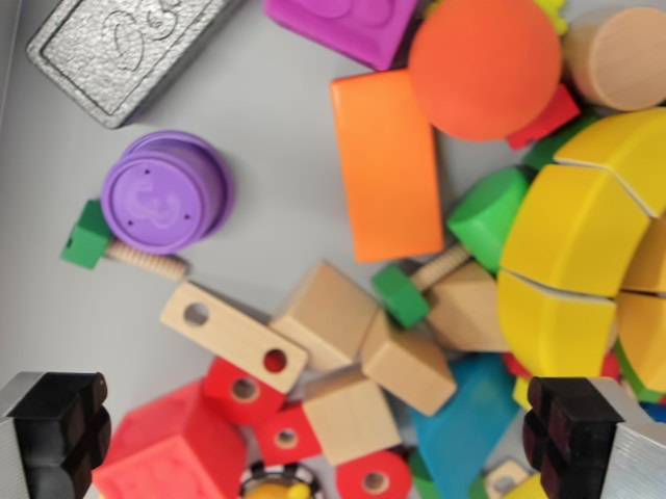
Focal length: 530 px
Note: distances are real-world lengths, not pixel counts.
Between point (283, 29) and point (325, 178), the distance is 0.075 metres.
The distance between the lens and point (325, 178) is 0.278 metres.
The direct distance between point (392, 171) and point (319, 111) works out to 0.049 metres.
